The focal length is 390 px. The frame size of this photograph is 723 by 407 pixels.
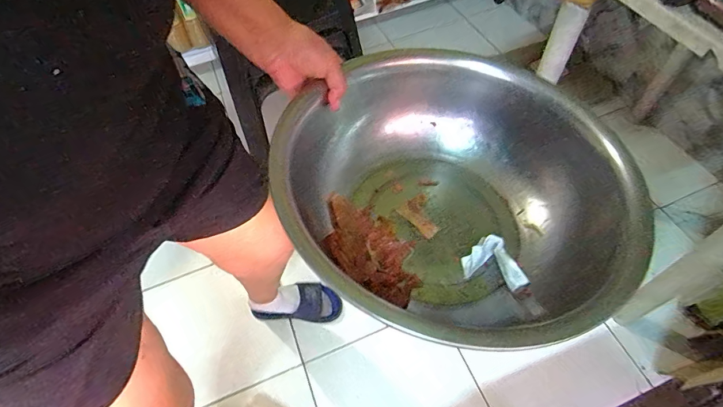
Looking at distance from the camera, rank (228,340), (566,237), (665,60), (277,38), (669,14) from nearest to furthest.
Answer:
(277,38)
(566,237)
(669,14)
(228,340)
(665,60)

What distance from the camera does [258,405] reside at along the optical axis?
0.921 m

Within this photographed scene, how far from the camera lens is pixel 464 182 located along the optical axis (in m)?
0.549

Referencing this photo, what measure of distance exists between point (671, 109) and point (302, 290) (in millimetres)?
1389

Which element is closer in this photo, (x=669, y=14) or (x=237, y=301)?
(x=669, y=14)

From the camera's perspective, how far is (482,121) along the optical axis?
1.731ft

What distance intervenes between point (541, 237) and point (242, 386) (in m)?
0.865

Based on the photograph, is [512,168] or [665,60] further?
[665,60]

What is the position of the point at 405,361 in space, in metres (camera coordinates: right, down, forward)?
(0.116, 0.412, 1.020)

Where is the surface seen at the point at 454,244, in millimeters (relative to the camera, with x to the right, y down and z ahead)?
(115, 50, 485)

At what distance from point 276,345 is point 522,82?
896mm

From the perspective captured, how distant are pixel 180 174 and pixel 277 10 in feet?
0.665

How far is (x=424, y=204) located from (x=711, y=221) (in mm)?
1116

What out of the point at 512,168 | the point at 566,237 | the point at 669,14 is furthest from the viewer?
the point at 669,14

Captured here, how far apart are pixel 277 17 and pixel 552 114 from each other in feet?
1.124

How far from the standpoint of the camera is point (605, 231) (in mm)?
420

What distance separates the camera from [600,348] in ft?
3.346

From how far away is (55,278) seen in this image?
1.228ft

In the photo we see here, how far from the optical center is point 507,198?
522 millimetres

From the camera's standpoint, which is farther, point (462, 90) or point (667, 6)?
point (667, 6)

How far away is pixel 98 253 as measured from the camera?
0.397 meters

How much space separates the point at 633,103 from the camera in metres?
1.495

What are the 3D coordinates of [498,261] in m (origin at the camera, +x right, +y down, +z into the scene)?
(0.160, 0.068, 0.456)
